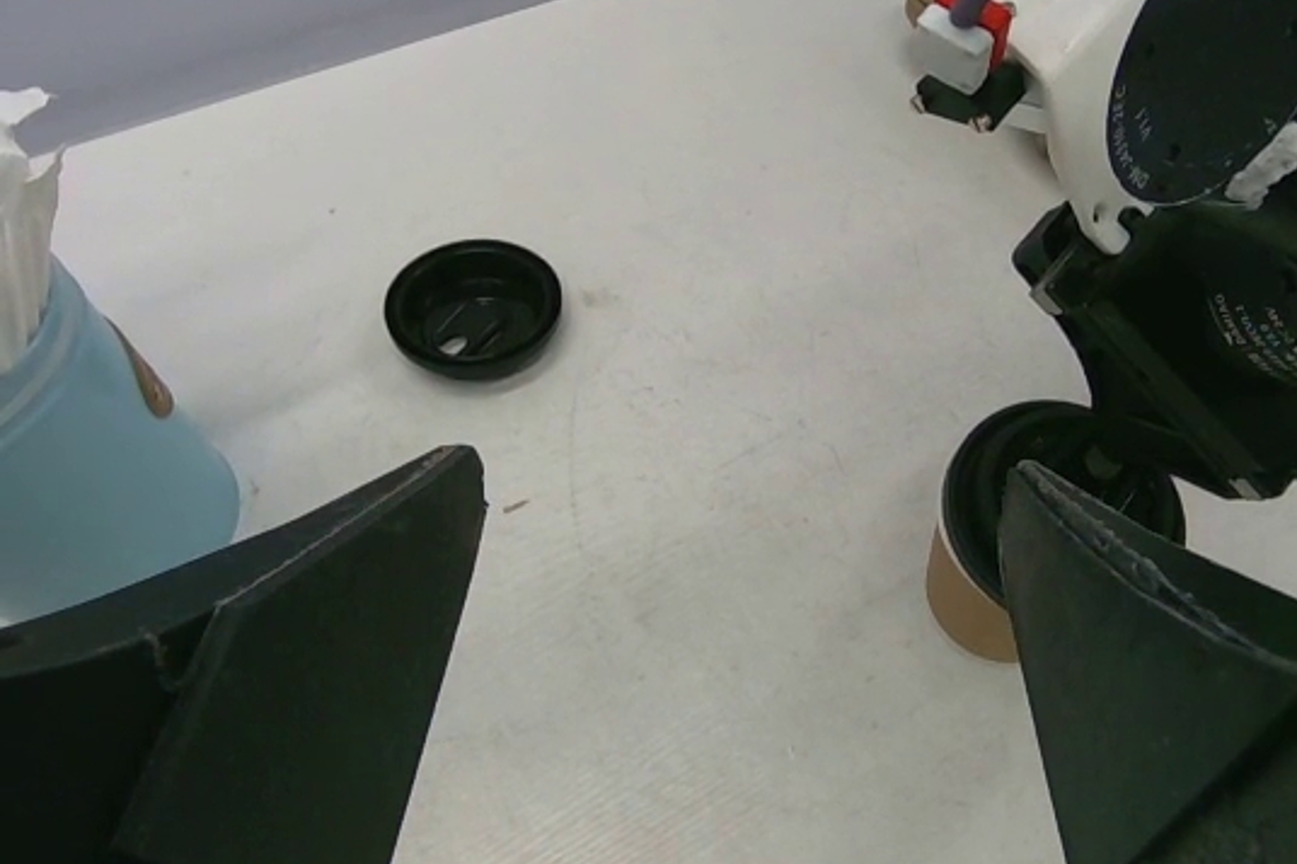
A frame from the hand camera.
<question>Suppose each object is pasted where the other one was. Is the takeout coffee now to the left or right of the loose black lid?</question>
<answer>Left</answer>
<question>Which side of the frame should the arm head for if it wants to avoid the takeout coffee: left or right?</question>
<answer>Left</answer>
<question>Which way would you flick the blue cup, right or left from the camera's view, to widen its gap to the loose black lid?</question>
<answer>Left</answer>
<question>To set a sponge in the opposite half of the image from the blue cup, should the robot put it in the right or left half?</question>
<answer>Right</answer>
